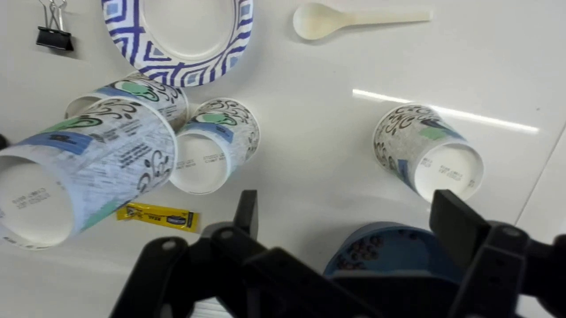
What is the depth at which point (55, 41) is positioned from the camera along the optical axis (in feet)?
1.180

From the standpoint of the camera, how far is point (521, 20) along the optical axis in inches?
13.28

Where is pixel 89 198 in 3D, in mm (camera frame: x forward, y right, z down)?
(188, -114, 21)

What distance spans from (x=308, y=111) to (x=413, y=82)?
12.2cm

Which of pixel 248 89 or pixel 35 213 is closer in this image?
pixel 35 213

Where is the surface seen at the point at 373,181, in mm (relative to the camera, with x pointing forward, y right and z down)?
(413, 113, 25)

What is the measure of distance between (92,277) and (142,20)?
0.372 m

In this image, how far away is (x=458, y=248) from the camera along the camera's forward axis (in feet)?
0.442

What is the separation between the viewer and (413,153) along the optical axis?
29.2 cm

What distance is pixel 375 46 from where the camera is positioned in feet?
1.165

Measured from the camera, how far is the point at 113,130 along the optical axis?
0.225 meters

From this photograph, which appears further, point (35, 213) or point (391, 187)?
point (391, 187)

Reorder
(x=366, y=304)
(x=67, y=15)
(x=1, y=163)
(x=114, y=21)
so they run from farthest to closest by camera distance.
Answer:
(x=67, y=15) → (x=114, y=21) → (x=1, y=163) → (x=366, y=304)

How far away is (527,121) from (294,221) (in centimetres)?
30.1

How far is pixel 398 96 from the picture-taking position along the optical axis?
0.373m

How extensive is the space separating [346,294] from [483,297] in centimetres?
3.2

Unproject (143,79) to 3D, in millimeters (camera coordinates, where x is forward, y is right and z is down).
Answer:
(343, -149, -87)

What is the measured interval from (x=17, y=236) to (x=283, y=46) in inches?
11.33

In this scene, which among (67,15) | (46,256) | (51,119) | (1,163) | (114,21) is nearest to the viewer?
(1,163)

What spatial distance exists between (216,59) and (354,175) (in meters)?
0.216

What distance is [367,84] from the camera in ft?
1.215

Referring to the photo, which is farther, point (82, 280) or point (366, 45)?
point (82, 280)

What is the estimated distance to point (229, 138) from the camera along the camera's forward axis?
1.005 ft
